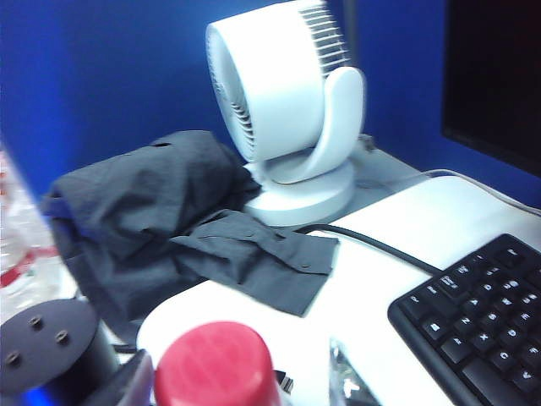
What side-to-side motion aligns the claw with the black keyboard at (470, 321)? Report lengths in cm. Digits only. Count right as positive.
+17.1

Find the distance between the black keyboard at (470, 321) and the camera. Report lengths in cm. Digits only.
32.7

